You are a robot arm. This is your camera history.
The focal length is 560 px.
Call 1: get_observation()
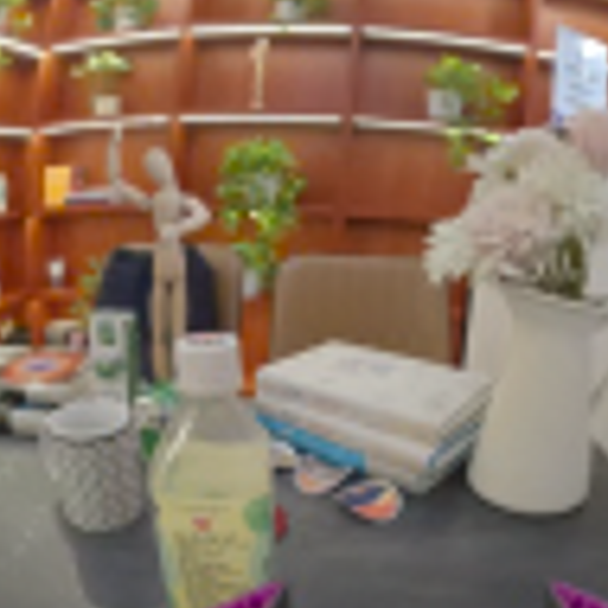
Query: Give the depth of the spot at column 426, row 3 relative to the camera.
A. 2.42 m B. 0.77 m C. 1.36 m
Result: A. 2.42 m
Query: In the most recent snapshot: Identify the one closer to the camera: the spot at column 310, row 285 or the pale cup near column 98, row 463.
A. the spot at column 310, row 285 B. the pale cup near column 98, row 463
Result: B. the pale cup near column 98, row 463
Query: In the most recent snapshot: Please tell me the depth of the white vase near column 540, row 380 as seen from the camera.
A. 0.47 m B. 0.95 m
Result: A. 0.47 m
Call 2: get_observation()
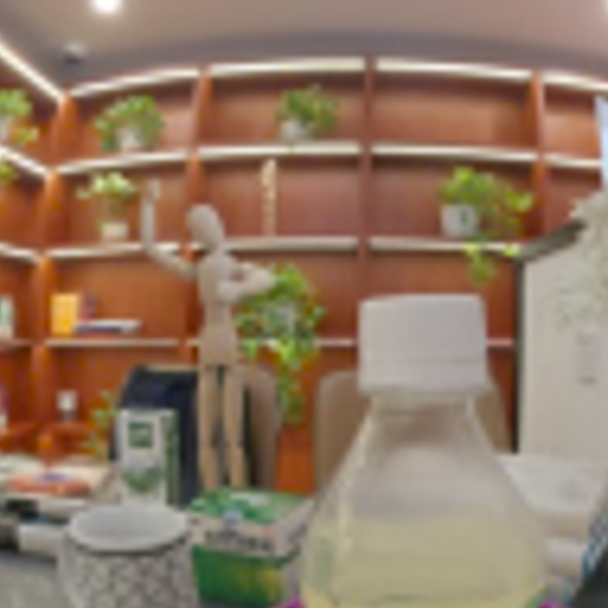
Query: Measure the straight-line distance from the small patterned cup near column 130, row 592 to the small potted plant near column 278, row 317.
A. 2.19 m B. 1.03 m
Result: A. 2.19 m
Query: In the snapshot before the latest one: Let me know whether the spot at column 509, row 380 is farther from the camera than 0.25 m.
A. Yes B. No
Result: A. Yes
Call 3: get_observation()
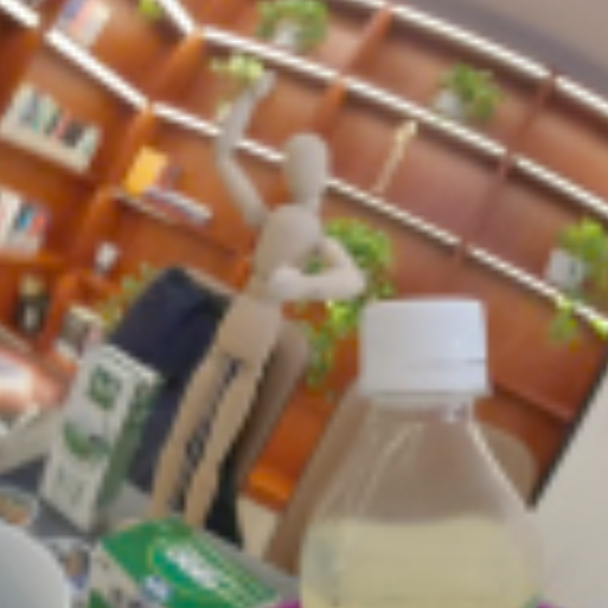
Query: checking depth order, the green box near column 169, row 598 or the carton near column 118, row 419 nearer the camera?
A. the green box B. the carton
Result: A. the green box
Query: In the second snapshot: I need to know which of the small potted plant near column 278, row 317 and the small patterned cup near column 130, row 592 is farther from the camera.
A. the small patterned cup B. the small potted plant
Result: B. the small potted plant
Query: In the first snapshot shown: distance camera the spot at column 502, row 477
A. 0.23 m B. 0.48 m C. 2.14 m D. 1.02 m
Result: B. 0.48 m
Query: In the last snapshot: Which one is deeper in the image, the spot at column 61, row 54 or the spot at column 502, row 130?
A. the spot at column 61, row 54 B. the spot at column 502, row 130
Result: B. the spot at column 502, row 130
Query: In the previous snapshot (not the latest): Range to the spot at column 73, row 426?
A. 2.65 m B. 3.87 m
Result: A. 2.65 m
